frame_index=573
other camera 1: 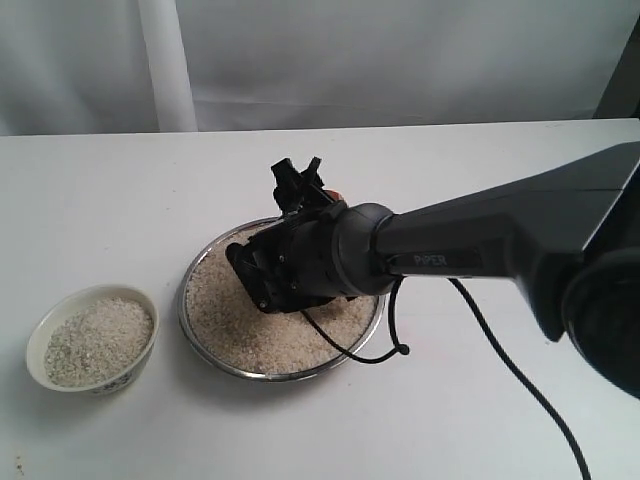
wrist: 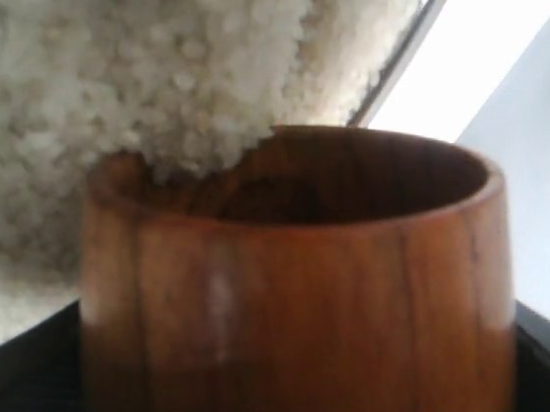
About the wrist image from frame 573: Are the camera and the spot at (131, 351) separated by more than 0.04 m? yes
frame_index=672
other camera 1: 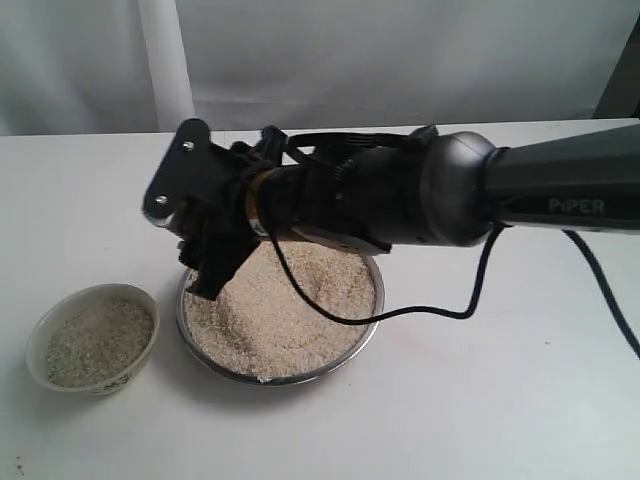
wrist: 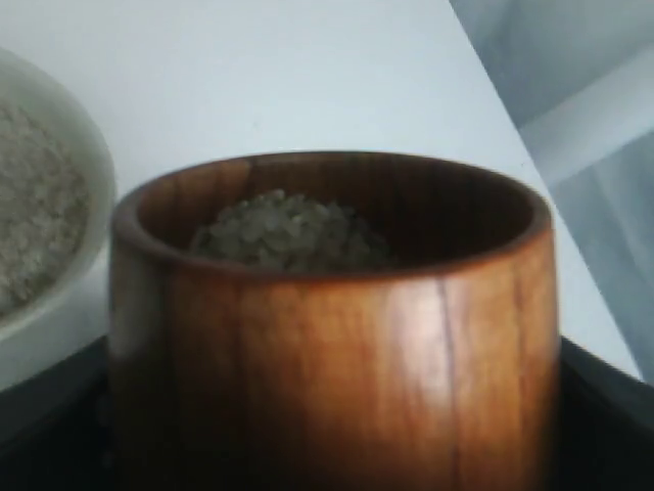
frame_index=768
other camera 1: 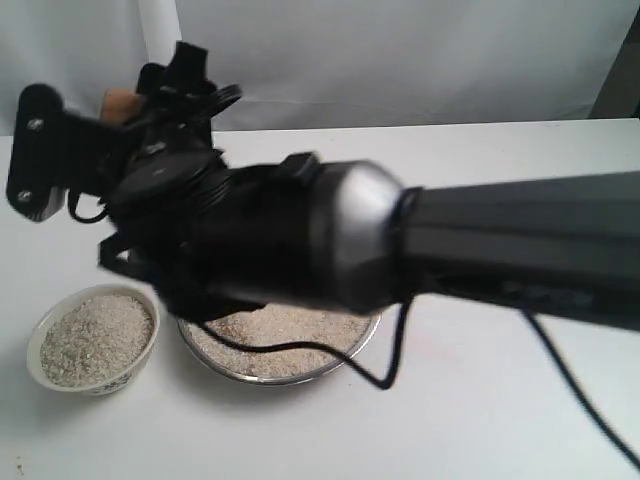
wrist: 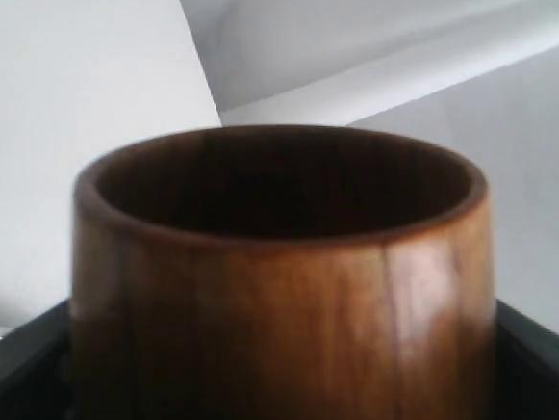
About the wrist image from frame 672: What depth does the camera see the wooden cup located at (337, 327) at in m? 0.060 m
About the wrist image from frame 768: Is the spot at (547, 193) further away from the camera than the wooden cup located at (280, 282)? yes
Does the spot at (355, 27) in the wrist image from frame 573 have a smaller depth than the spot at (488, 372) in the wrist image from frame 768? no
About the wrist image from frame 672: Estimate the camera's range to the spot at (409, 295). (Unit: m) 0.061 m
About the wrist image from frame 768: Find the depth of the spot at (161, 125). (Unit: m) 0.471 m
